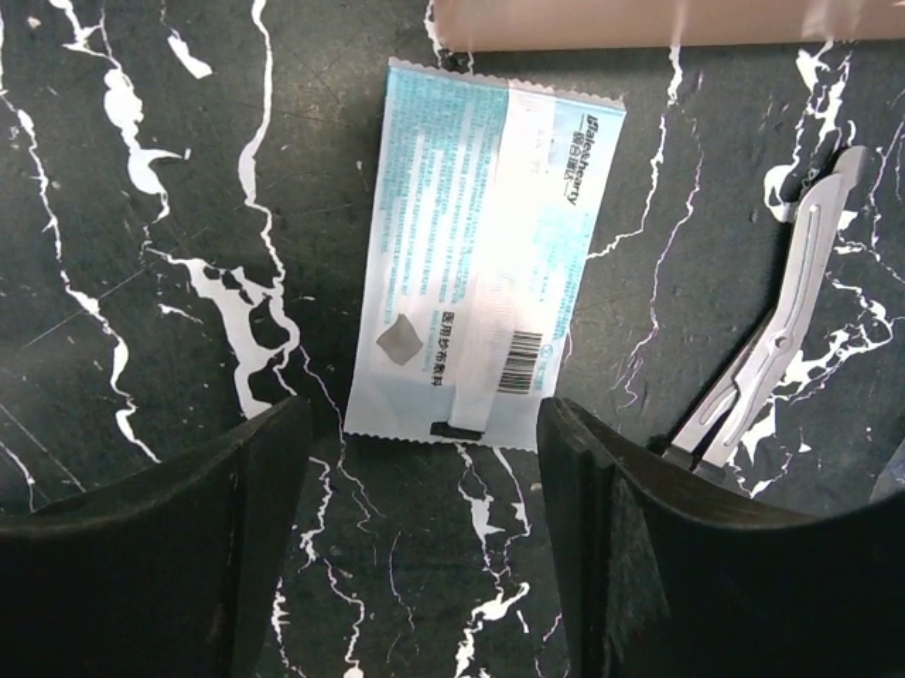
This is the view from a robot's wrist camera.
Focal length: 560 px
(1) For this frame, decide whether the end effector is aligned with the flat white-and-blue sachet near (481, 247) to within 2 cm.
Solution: no
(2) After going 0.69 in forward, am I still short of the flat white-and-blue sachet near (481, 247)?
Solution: yes
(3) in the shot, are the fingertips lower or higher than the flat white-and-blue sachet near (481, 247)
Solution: lower
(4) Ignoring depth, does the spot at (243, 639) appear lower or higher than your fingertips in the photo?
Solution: lower
